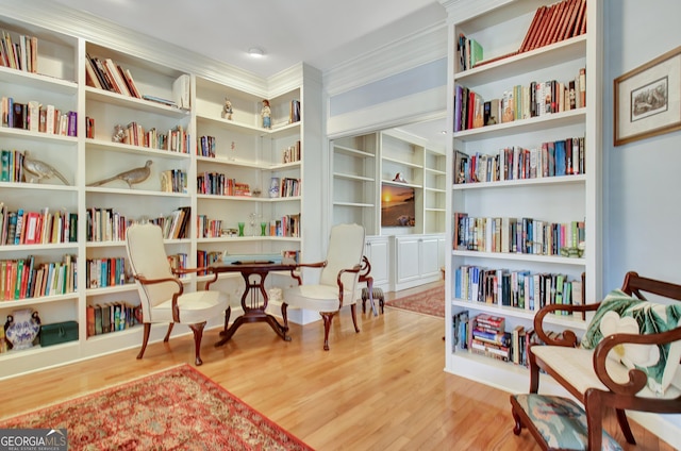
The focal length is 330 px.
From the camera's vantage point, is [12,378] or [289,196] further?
[289,196]

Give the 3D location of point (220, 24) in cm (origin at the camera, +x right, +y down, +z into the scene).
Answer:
(-104, -175, 289)

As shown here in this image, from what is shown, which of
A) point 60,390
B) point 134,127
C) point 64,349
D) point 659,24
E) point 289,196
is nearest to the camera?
point 659,24

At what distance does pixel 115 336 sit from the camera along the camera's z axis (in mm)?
2949

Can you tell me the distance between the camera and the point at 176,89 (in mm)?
3510

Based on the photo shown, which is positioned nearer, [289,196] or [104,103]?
[104,103]

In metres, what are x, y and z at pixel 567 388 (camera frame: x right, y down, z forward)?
(1.02, 0.74, 1.49)

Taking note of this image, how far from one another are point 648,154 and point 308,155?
2.88m

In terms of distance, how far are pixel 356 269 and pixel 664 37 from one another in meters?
2.67

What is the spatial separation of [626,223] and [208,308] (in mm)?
2963

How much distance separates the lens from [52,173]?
2744mm

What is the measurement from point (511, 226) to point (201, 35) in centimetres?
315

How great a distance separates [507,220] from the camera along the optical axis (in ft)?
7.70

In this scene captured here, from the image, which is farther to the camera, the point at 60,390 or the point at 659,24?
the point at 60,390

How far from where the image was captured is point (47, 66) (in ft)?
9.21

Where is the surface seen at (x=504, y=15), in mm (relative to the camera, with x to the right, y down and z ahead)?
(1193, -1525, 2400)

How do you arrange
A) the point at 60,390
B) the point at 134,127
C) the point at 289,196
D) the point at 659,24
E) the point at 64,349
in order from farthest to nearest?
the point at 289,196, the point at 134,127, the point at 64,349, the point at 60,390, the point at 659,24

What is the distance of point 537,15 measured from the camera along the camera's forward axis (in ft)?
7.16

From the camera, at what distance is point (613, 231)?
2.01m

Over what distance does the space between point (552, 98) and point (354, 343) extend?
2515 mm

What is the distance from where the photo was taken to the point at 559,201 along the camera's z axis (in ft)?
7.49

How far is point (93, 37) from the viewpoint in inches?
111

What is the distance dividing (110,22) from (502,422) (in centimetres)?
422
